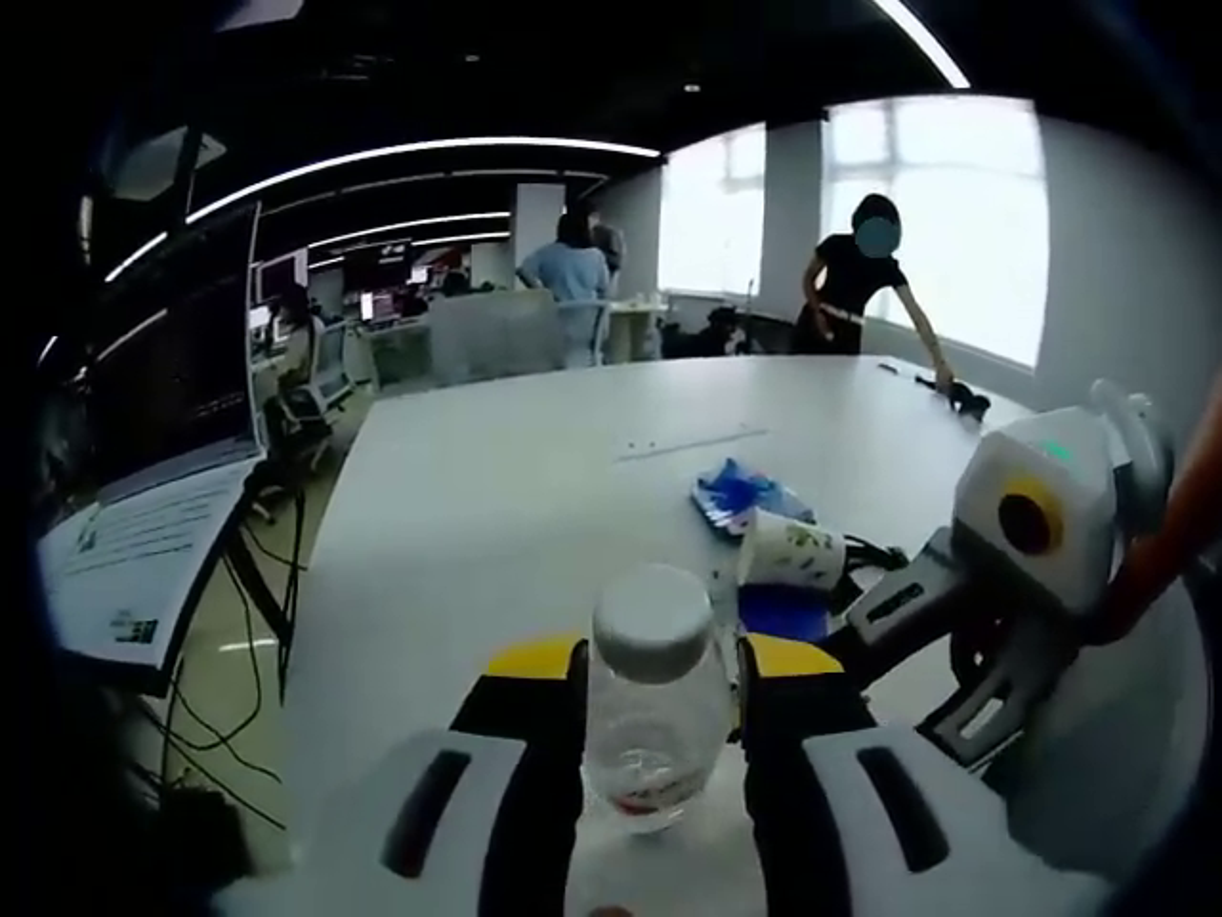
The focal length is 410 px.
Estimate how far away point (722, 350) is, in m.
2.71
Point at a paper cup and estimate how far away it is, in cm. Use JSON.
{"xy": [787, 553], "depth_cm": 30.1}
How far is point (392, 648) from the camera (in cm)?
25.8
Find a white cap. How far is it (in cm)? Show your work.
Position in the image: (655, 612)
Edges: (594, 623), (713, 623)
Size in the image = 713 - 594 = 119 px
True size: about 3.0 cm
Distance from the camera = focal length * true size / size in the image = 410 * 3.0 / 119 = 10.3 cm
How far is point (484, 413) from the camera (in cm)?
77.0
